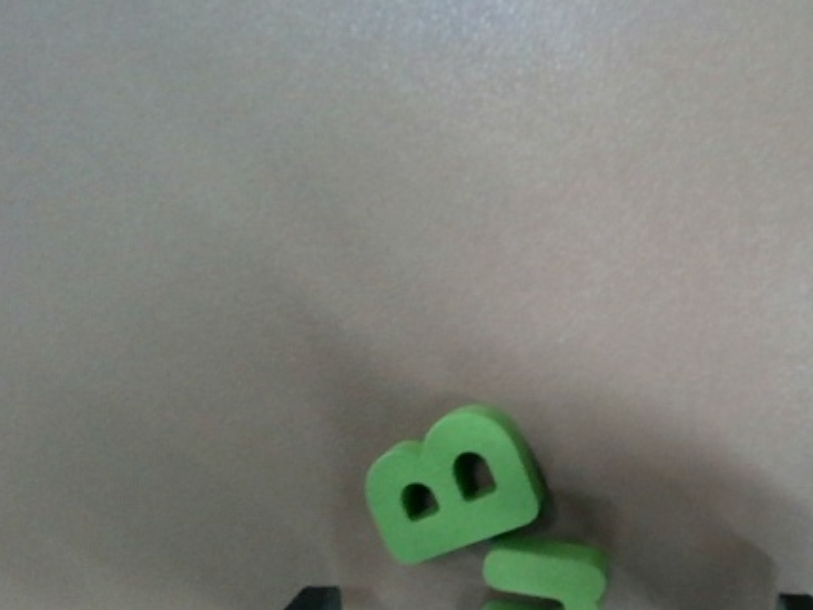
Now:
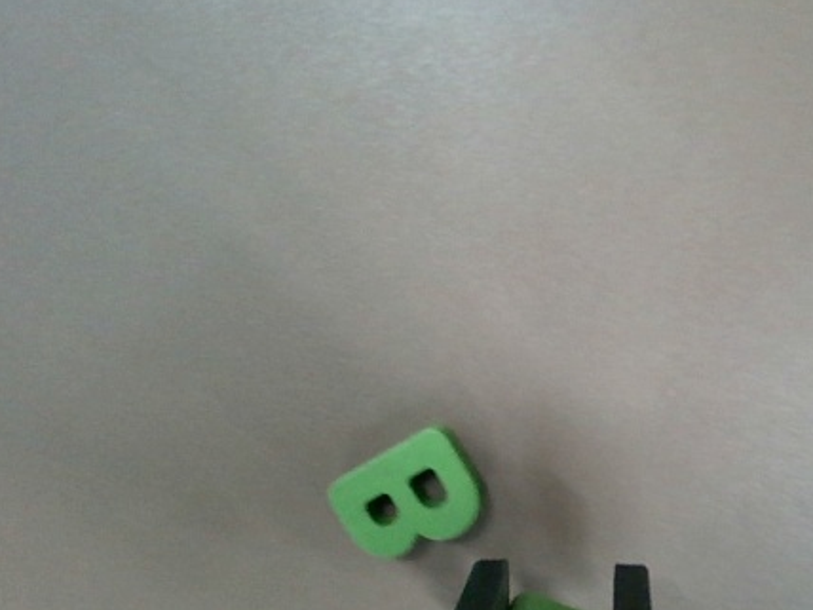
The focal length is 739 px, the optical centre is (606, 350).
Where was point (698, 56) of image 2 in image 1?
out of view
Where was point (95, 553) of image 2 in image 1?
[197, 469]
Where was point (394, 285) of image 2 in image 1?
[537, 121]
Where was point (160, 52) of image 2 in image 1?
out of view
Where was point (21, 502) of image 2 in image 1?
[109, 410]
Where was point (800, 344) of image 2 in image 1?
out of view
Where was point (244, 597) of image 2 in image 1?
[372, 515]
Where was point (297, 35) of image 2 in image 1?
out of view
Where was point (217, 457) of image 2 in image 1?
[331, 347]
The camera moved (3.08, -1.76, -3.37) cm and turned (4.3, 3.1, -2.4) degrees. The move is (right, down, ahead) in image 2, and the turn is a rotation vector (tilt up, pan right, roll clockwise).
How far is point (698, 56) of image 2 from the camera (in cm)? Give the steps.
Same point in image 1: out of view, so can't triangulate
Estimated depth ≈ 16.8 cm
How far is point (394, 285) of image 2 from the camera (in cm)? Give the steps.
Same point in image 1: (537, 121)
Lens distortion: small
Without the rotation = (537, 121) rotated by (-4.3, -3.1, 2.4) degrees = (507, 176)
Disparity in x = 507 - 394 = 113 px
Pixels from centre = 507 - 606 = -99 px
Depth = (focal length · move right - pixels from centre · move ahead) / disparity = (739 · 3.08 - (-99) · (-3.37)) / 113 = (2276.12 - 333.63) / 113 = 1942.49 / 113 = 17.2 cm
